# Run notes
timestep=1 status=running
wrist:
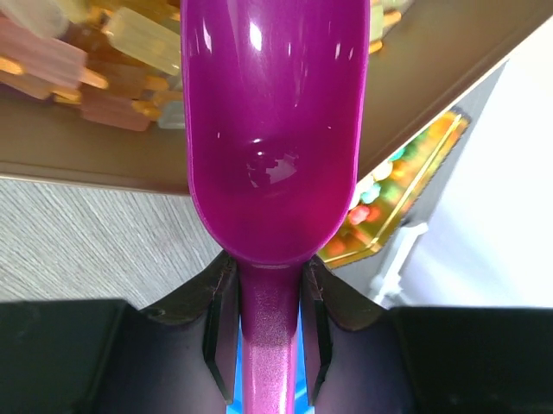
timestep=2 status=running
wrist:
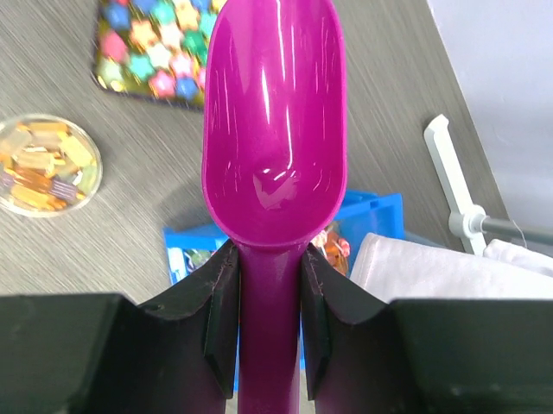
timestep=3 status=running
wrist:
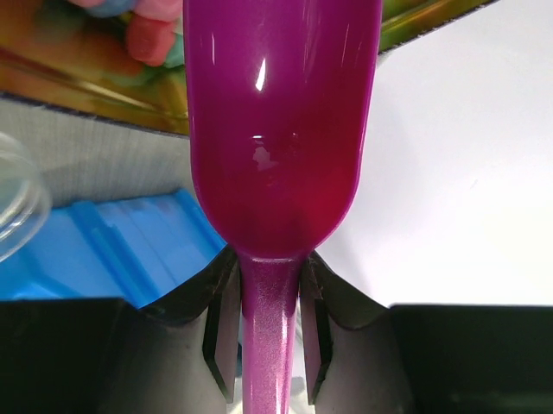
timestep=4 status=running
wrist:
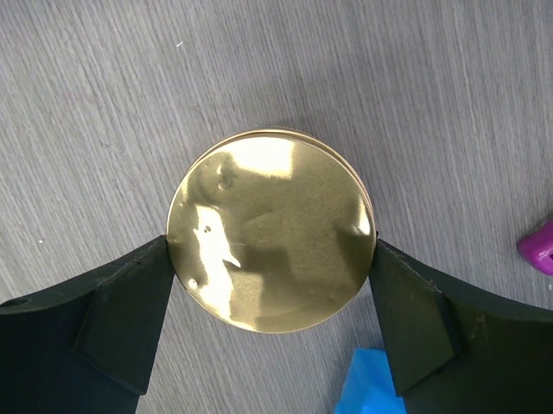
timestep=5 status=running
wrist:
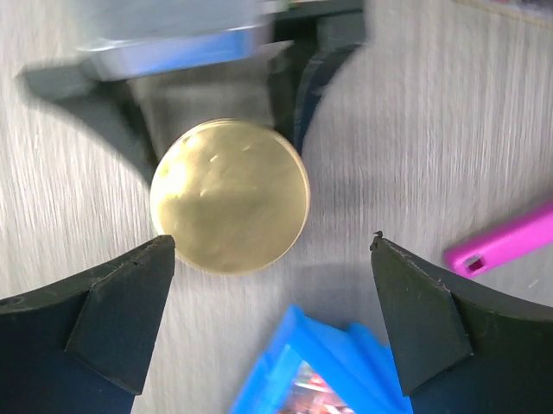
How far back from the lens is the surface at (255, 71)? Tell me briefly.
Roughly 0.230 metres.
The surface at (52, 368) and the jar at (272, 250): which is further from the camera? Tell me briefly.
The jar at (272, 250), by depth.
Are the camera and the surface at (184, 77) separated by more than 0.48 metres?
nope
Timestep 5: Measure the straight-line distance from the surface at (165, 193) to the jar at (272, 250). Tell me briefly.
Approximately 0.063 metres.
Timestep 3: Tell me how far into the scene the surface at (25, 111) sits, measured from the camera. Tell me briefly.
Around 0.161 metres.
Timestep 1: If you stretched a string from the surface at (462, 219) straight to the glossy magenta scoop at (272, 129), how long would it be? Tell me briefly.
The distance is about 0.551 metres.
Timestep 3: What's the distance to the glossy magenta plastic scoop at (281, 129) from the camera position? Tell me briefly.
Around 0.099 metres.
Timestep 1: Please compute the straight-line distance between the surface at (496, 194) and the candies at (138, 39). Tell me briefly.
Around 0.530 metres.
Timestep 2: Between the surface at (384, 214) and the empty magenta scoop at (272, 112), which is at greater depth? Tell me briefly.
the surface at (384, 214)
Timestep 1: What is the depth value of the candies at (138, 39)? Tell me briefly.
Depth: 0.121 metres.
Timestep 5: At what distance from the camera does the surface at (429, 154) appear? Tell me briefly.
Looks like 0.253 metres.
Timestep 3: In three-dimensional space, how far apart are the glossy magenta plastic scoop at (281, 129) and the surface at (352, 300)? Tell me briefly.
About 0.051 metres apart.
